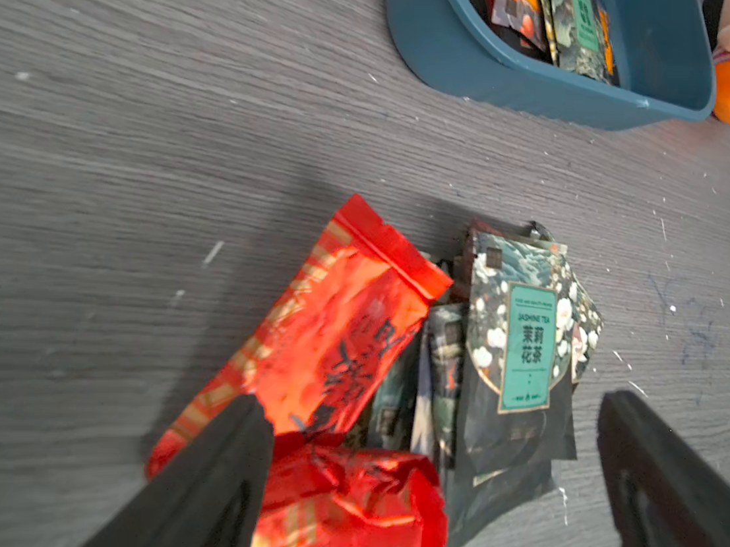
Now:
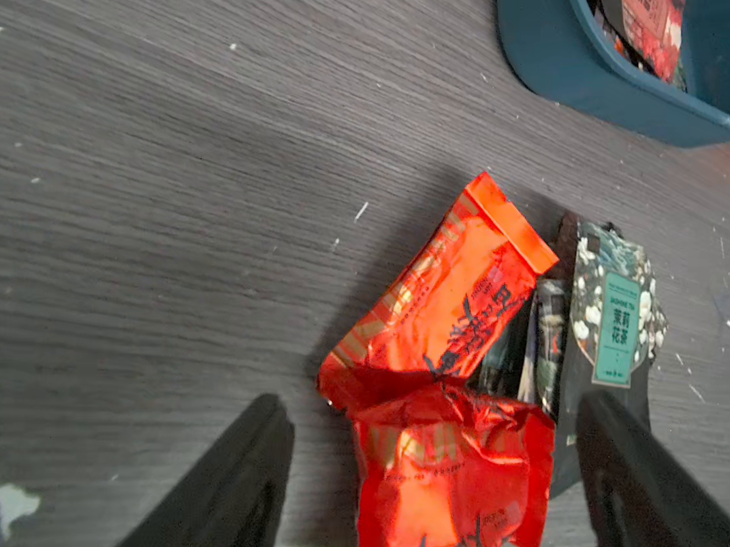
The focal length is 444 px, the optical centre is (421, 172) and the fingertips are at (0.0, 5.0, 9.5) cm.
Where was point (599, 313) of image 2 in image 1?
[504, 334]
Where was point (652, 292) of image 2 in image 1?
[574, 297]
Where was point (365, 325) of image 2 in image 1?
[210, 392]
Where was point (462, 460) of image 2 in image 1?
[327, 539]
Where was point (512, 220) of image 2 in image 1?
[394, 245]
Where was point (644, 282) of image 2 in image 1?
[562, 288]
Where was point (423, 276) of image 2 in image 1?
[283, 324]
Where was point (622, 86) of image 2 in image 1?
[522, 79]
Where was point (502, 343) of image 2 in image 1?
[396, 381]
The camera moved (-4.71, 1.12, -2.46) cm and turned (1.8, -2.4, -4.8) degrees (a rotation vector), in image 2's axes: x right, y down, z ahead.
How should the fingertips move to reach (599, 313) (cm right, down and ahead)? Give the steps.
Same point in image 1: (504, 334)
Lens distortion: small
Corrected for the turn = (504, 334) rotated by (-1.8, 2.4, 4.8) degrees = (510, 359)
Shift in x = 510 - 599 = -89 px
Pixels from centre = 510 - 421 = 89 px
Depth = (focal length * move right - pixels from centre * move ahead) / shift = (444 * (-4.71) - 89 * (-2.46)) / (-89) = (-2091.24 - (-218.94)) / (-89) = -1872.3 / (-89) = 21.0 cm
Right of the camera ≈ 8.4 cm
Down from the camera ≈ 6.3 cm
From the fingertips = (right, down, depth) - fingertips = (8.4, 6.3, 21.0) - (0.0, 5.0, 9.5) = (8.4, 1.3, 11.5) cm
Between the fingers? no
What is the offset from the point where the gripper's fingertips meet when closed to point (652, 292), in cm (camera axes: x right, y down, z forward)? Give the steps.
Same point in image 1: (574, 297)
Lens distortion: small
Corrected for the turn = (574, 297) rotated by (-1.8, 2.4, 4.8) degrees = (585, 328)
Shift in x = 585 - 652 = -67 px
Pixels from centre = 585 - 421 = 164 px
Depth = (focal length * move right - pixels from centre * move ahead) / shift = (444 * (-4.71) - 164 * (-2.46)) / (-67) = (-2091.24 - (-403.44)) / (-67) = -1687.8 / (-67) = 25.2 cm
Right of the camera ≈ 13.1 cm
Down from the camera ≈ 6.4 cm
From the fingertips = (right, down, depth) - fingertips = (13.1, 6.4, 25.2) - (0.0, 5.0, 9.5) = (13.1, 1.4, 15.7) cm
Between the fingers? no
